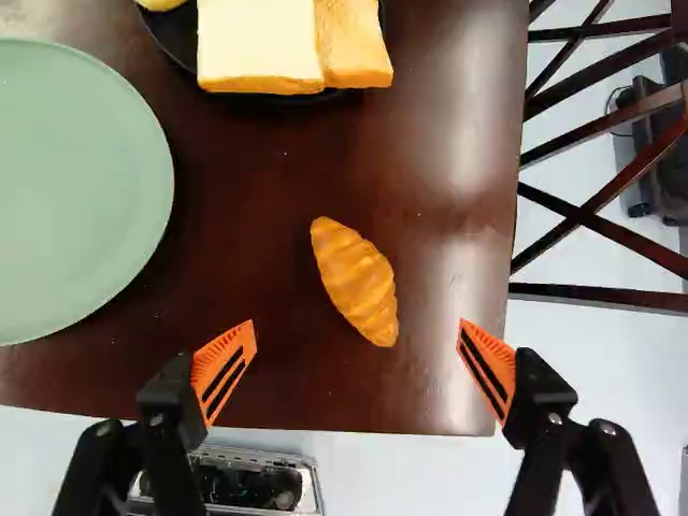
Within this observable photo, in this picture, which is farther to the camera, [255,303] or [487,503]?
[487,503]

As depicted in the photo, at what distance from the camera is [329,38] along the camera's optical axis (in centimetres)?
25.5

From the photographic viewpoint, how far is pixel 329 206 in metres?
0.276

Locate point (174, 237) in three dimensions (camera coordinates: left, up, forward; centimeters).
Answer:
(16.5, 2.9, 23.4)

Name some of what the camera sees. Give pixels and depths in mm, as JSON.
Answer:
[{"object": "green plate", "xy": [75, 194], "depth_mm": 207}, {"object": "dark table", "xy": [430, 151], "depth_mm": 315}]

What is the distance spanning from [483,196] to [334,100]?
0.215m

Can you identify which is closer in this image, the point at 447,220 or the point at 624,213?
the point at 447,220

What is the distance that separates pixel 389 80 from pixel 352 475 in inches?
46.13

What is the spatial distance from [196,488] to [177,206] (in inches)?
9.12

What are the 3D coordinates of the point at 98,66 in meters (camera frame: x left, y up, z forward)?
(0.222, 0.175, 0.212)

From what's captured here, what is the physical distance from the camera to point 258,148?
262 mm

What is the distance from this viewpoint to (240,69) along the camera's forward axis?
22.4 cm

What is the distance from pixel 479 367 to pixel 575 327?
1.574 meters

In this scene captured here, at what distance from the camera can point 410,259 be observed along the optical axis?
0.968 feet

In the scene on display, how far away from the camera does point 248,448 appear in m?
0.854

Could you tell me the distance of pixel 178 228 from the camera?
9.29 inches

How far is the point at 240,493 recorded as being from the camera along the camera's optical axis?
783 mm

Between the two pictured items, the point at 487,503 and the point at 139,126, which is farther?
the point at 487,503
